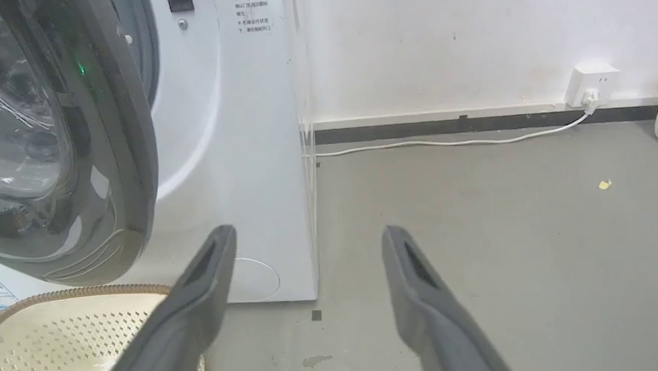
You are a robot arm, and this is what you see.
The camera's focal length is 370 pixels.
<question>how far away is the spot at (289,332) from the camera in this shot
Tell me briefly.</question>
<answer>Looks like 59.5 centimeters.</answer>
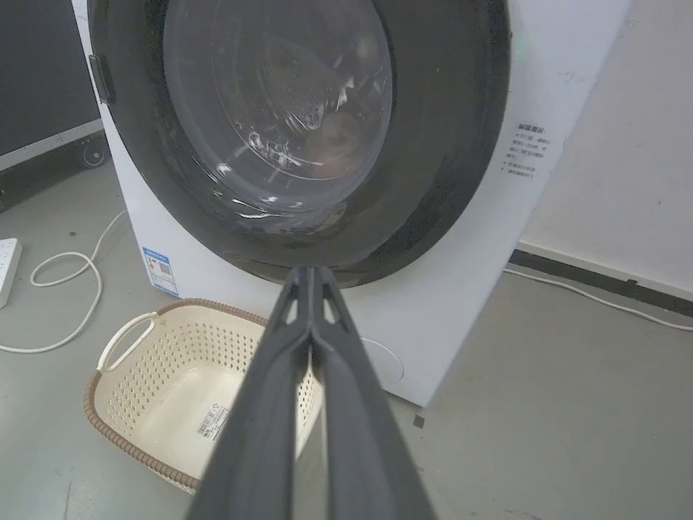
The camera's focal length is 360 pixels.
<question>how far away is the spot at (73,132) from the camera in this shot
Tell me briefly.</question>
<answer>Looks like 103.2 centimeters.</answer>
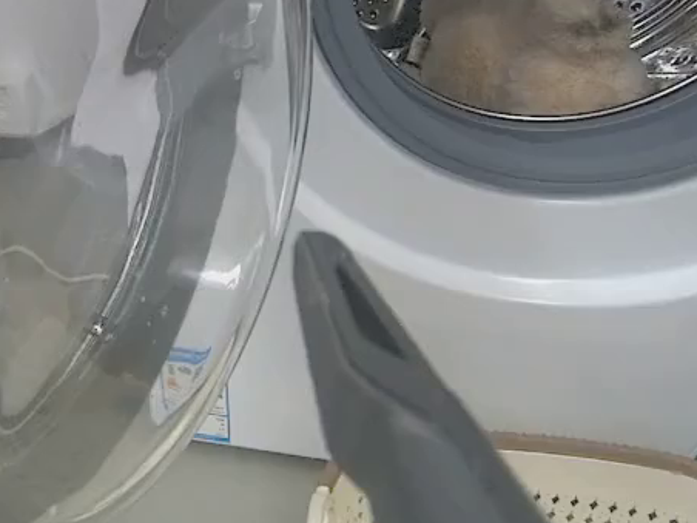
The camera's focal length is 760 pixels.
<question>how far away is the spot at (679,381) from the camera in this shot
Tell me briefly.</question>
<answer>Looks like 62.8 centimeters.</answer>
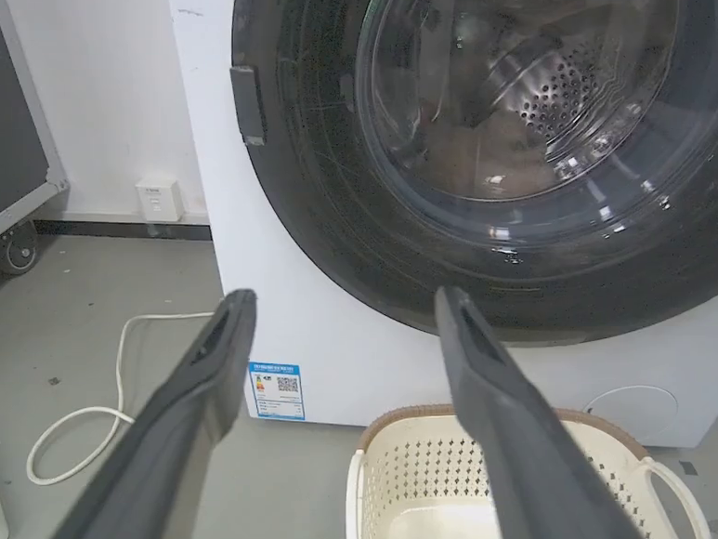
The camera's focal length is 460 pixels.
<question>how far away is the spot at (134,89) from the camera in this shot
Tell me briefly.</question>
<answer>Looks like 98.4 centimeters.</answer>
